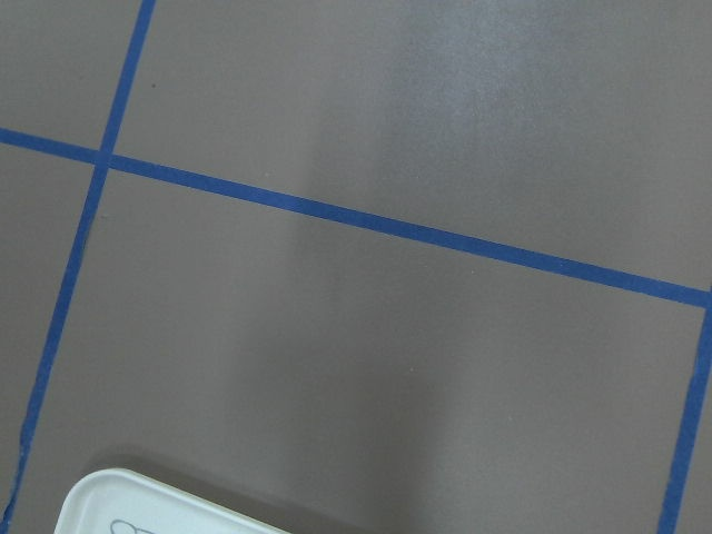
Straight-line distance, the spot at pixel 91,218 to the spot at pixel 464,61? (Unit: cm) 27
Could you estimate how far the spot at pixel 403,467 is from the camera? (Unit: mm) 319
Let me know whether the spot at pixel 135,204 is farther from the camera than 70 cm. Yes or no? no
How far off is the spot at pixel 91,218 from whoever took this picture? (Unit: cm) 35
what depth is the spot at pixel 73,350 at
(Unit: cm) 35
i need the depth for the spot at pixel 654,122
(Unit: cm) 31
